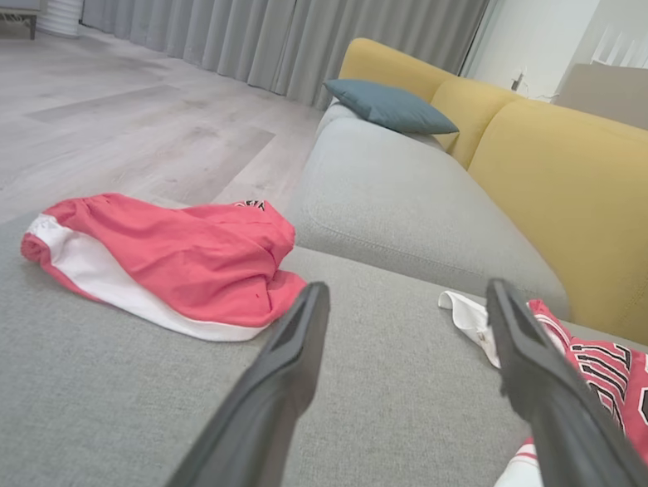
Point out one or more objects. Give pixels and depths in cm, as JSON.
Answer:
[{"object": "blue pillow", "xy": [389, 107], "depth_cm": 166.0}]

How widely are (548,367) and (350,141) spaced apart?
1.147 m

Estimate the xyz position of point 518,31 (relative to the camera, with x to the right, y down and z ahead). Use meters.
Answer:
(1.182, -1.305, 2.331)

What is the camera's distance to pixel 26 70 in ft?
6.764

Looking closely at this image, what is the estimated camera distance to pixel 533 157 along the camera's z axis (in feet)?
3.605

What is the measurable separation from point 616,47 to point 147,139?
1.979 metres

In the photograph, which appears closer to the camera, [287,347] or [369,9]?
[287,347]

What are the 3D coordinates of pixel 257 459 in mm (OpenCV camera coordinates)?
(-10, 34, 65)

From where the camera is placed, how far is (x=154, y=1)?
3.468m

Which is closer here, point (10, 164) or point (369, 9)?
point (10, 164)

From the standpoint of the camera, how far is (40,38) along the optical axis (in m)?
2.695

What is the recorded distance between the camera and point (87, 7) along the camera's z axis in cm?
353.2

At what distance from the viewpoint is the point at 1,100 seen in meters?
1.655

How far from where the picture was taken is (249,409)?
0.072 metres

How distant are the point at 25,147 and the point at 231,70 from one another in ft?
8.265

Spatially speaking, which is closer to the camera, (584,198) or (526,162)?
(584,198)

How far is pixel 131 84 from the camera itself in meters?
2.389

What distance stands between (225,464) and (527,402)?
5.3 centimetres
